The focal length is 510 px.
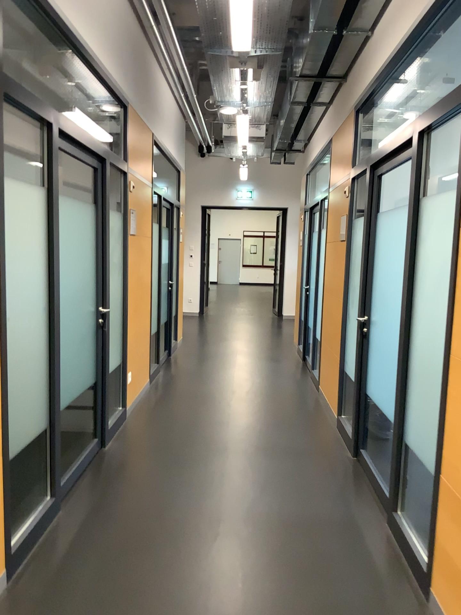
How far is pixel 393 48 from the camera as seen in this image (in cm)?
287

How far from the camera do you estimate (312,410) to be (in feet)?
15.5

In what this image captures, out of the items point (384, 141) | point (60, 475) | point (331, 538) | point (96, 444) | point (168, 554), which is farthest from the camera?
point (96, 444)

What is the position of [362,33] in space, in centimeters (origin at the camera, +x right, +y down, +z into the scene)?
(89, -185, 349)

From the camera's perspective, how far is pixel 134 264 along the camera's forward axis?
175 inches

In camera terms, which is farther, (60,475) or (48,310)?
(60,475)

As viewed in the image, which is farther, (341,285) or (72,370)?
(341,285)

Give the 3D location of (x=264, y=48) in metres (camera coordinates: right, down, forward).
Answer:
(0.29, -2.27, 4.51)

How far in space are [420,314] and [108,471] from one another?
221cm

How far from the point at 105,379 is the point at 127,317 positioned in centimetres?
82

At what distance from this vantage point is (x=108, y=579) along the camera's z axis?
88.9 inches

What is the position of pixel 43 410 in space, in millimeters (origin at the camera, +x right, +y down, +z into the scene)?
(-929, 519, 2529)

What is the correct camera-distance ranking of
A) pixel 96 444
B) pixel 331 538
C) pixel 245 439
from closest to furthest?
1. pixel 331 538
2. pixel 96 444
3. pixel 245 439

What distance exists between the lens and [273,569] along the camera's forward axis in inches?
92.8

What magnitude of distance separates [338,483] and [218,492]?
0.78 meters

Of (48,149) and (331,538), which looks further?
(331,538)

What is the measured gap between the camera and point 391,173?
306 cm

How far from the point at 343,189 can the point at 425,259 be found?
186 cm

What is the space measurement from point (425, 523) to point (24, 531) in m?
1.83

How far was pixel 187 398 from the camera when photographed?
4.95 metres

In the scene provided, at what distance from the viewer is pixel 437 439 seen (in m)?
2.10

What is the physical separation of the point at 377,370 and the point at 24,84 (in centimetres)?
248

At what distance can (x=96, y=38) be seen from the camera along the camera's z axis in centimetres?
334
